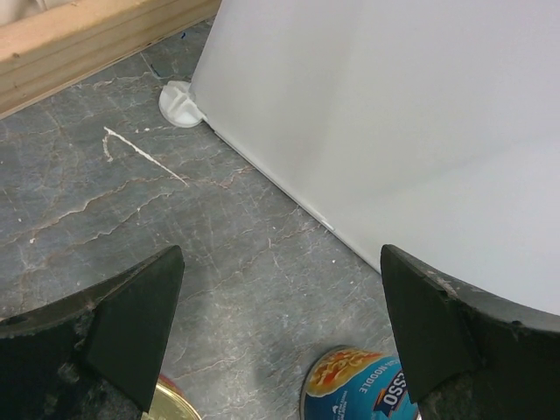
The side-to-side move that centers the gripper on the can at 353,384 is 46 mm to the right.
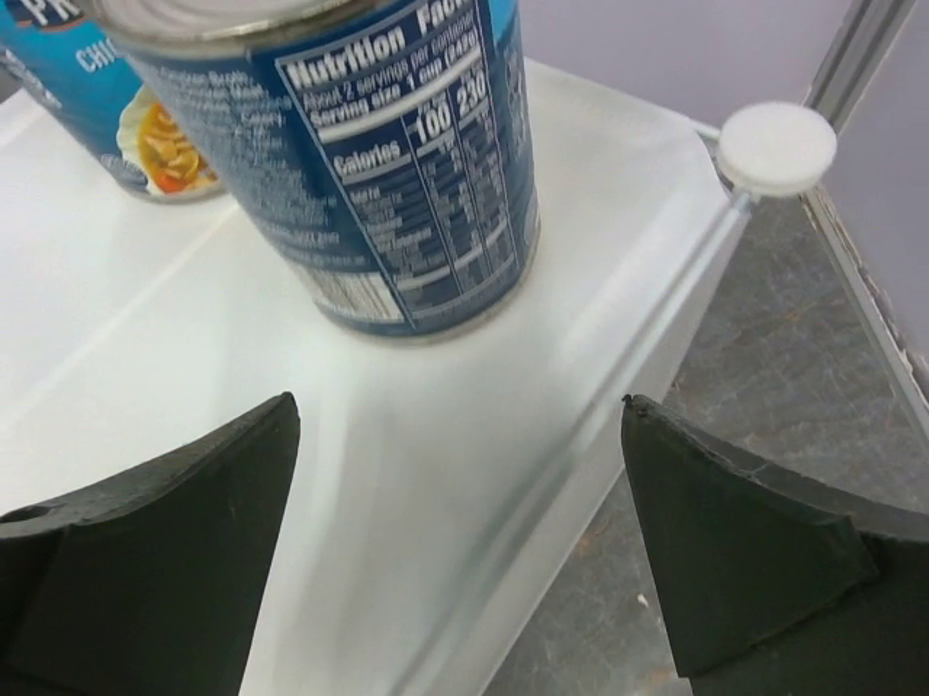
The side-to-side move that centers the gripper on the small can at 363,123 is 17 mm to the left.
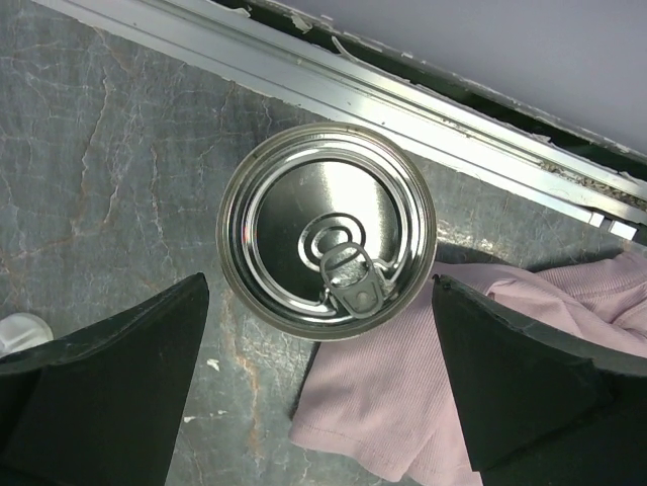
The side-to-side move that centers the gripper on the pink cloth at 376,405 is 35 mm to the right.
